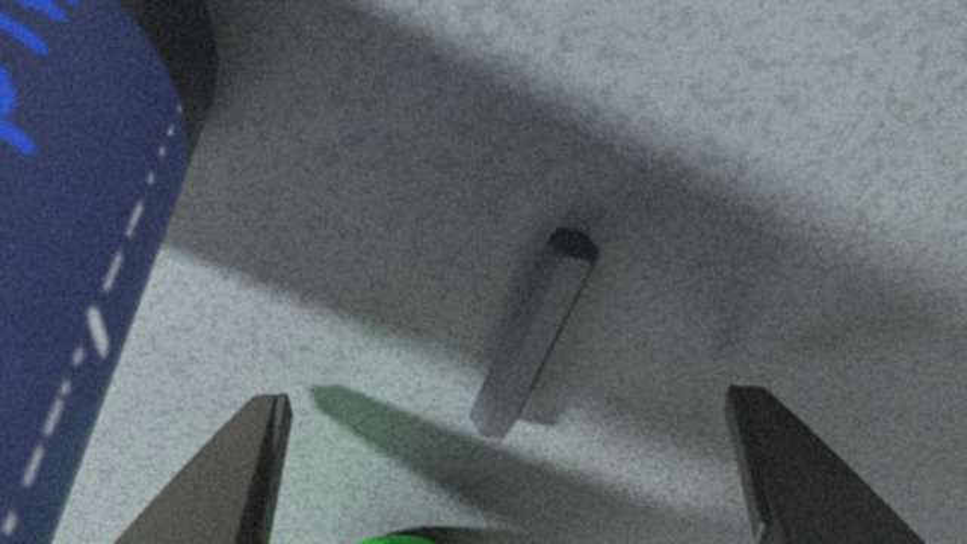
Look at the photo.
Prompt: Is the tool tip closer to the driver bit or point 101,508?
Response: The driver bit

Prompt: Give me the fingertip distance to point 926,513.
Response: 84 millimetres

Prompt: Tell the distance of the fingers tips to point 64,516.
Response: 88 millimetres

